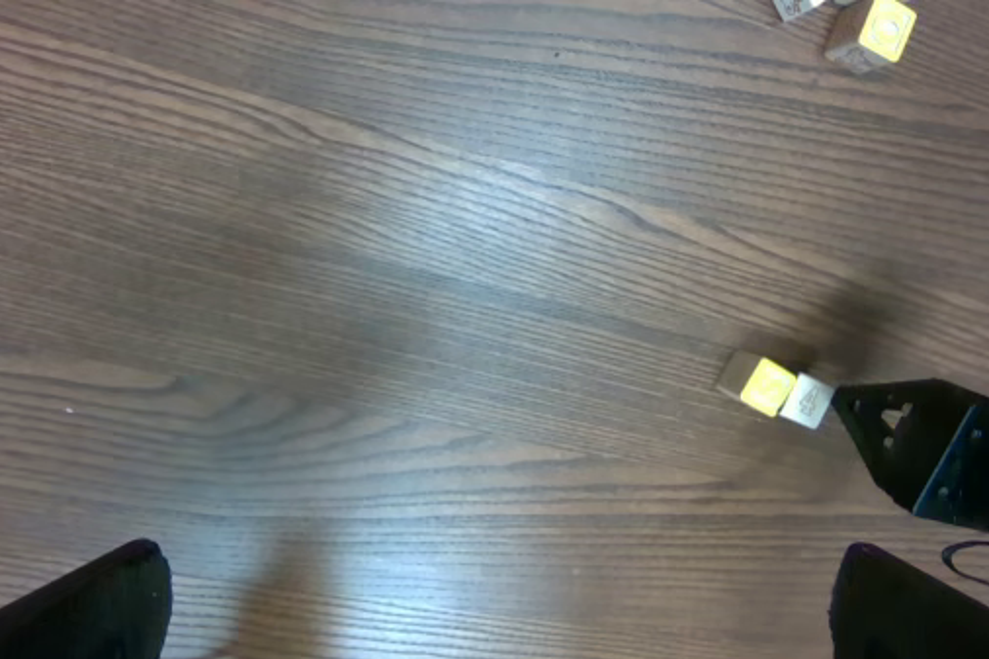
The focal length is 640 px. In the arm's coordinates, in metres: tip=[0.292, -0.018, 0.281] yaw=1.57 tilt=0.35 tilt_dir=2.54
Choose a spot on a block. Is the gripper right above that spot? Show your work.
Block: at (872, 28)
Where the gripper would land: (392, 326)
Gap right in the image ~ 0.277 m
Gap up in the image ~ 0.174 m
Image right, in the arm's axes = (cos(yaw), sin(yaw)) = (cos(1.57), sin(1.57)) = (0.001, 1.000)
Image up, in the arm's axes = (-sin(yaw), cos(yaw)) = (-1.000, 0.001)
Move = gap right * image right + gap up * image up = 0.277 * (0.001, 1.000) + 0.174 * (-1.000, 0.001) = (-0.174, 0.277) m
New position = tip + move = (0.292, -0.018) + (-0.174, 0.277) = (0.118, 0.259) m
Length of the move = sqrt((-0.174)**2 + 0.277**2) = 0.327 m
Lined up (within 0.02 m)? 0.327 >= 0.02, so no
